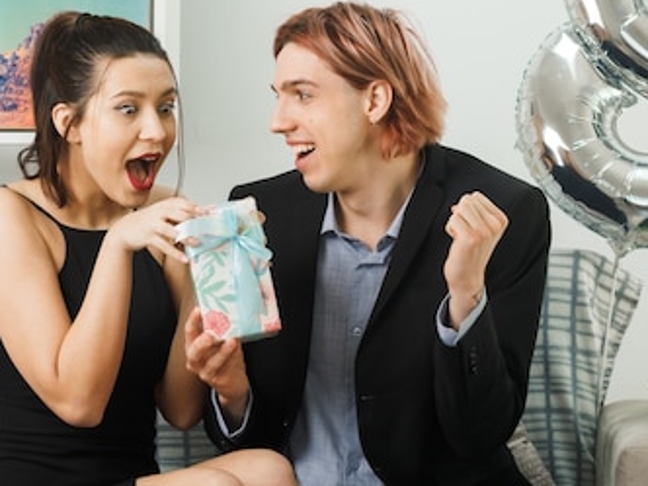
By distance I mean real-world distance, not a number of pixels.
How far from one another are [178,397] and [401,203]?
15.8 inches

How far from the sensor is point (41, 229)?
2.26 metres

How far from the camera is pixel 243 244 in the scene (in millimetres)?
2028

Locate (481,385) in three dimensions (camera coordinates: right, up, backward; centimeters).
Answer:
(20, -18, -216)

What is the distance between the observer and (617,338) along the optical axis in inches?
104

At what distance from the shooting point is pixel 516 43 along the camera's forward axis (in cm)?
321

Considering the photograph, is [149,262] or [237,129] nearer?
[149,262]

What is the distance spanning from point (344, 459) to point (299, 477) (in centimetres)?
6

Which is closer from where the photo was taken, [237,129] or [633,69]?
[633,69]

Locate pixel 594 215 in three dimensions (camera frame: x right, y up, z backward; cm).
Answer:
(40, 4, -256)

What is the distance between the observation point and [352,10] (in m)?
2.29

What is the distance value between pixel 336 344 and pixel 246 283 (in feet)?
1.04

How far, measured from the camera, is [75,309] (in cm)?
223

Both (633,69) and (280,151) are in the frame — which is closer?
(633,69)

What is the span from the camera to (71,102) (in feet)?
7.42

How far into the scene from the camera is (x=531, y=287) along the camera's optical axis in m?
2.30

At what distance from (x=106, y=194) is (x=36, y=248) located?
140 mm

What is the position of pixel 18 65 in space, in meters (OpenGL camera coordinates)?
(-0.55, 0.32, -3.06)

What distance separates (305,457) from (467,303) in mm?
341

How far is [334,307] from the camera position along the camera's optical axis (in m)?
2.33

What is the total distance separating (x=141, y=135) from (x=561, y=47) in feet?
2.33
